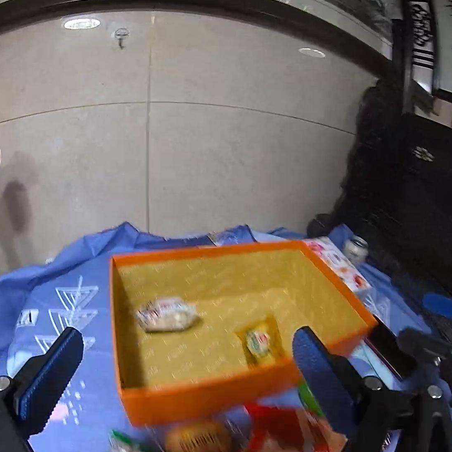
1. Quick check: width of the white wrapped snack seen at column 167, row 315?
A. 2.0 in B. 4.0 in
A
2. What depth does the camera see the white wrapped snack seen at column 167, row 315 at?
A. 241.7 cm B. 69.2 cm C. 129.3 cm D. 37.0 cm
D
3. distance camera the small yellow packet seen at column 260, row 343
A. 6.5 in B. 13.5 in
B
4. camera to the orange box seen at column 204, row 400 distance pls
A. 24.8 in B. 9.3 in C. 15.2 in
B
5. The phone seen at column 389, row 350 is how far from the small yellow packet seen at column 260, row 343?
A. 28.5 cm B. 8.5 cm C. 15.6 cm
A
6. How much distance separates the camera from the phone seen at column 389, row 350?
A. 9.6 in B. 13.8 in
B
